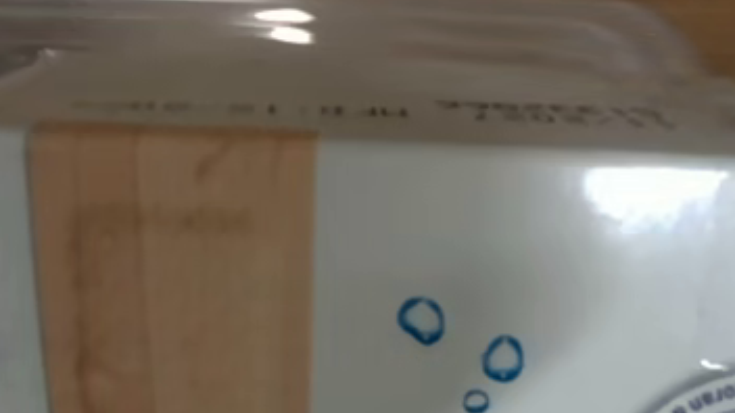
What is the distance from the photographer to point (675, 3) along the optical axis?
0.731ft

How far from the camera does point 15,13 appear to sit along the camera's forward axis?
0.325 metres

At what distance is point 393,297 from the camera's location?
2.00 inches

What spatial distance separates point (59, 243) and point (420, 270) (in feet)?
0.089

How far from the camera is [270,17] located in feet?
0.906

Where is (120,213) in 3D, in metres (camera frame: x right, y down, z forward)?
(-0.018, 0.001, 0.050)

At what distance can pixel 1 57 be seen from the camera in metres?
0.329

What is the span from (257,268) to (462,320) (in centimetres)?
1.6

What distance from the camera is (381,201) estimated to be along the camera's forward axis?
0.161 feet

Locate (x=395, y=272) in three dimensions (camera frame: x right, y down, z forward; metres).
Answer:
(0.002, 0.005, 0.050)

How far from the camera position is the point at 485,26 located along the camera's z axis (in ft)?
0.804

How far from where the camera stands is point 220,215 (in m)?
0.050

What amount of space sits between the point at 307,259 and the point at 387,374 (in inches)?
0.44

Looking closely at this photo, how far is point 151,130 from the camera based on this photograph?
49mm

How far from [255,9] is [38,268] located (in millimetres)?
243

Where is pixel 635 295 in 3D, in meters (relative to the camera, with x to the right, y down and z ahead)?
(0.020, 0.007, 0.050)

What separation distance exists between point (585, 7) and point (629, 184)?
0.204m
